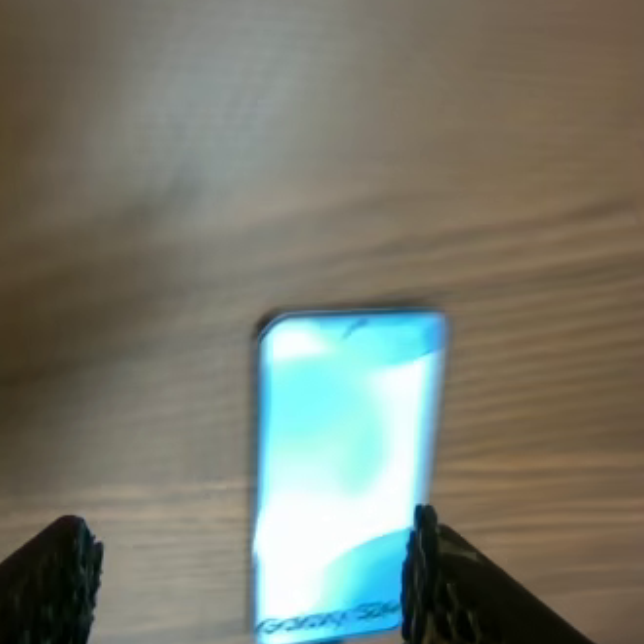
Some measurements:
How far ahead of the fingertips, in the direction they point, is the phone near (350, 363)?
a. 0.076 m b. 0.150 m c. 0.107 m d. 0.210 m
b
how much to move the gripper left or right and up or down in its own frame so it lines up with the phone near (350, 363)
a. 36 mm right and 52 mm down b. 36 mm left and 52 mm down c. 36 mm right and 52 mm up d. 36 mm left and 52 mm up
a
